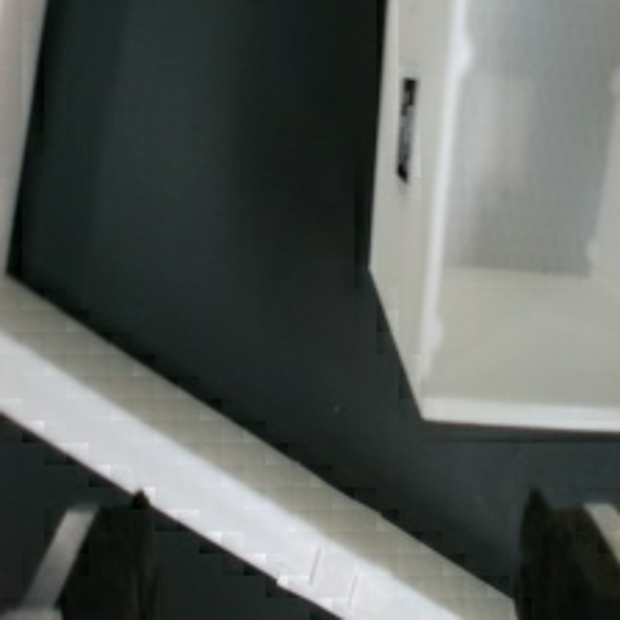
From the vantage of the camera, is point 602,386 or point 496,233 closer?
point 602,386

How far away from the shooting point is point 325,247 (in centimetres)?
21.7

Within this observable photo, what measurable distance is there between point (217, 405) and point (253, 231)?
5.6 cm

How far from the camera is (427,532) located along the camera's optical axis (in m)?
0.244

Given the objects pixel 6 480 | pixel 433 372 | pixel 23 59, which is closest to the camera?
pixel 433 372

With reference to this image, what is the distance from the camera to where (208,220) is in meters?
0.213

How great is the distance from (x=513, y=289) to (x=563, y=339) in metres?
0.038

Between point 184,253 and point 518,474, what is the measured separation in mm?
190

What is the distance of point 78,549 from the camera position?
74 mm

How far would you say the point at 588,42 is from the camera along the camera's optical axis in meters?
0.204

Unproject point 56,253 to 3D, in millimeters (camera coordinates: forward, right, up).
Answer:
(213, -125, 14)

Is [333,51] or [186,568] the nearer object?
[333,51]

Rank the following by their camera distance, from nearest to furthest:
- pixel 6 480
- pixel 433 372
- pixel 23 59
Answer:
pixel 433 372, pixel 23 59, pixel 6 480

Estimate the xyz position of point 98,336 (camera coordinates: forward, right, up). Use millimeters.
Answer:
(220, -108, -9)

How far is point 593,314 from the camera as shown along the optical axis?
18.6 centimetres

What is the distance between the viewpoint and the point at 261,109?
0.205 metres

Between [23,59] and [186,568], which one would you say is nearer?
[23,59]

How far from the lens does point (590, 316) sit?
0.604ft

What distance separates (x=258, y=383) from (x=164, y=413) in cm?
4.7

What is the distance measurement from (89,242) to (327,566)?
14.5 cm

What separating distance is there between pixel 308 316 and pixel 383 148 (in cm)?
6.0

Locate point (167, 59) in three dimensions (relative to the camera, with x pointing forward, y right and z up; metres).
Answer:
(0.200, -0.067, 0.063)

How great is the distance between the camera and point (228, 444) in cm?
21.6
